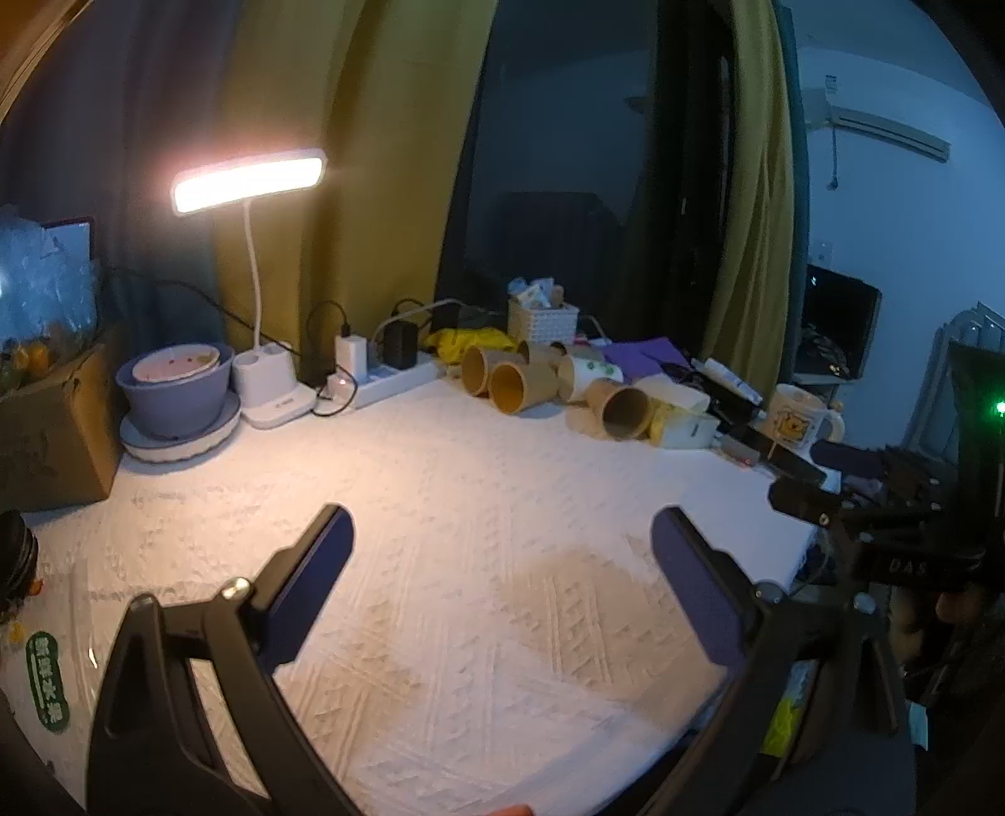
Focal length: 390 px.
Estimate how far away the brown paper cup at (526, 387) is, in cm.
55.1
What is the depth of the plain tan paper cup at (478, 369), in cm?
59.3
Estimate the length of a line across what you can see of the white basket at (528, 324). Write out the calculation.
Real span ≈ 12.1 cm
Opposite edges: (508, 319), (576, 325)
Span in pixels = √((576 - 508)² + (325 - 319)²) = 68 px
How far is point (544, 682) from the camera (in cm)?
19.0
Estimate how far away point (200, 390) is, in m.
0.321
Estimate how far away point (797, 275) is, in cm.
89.8
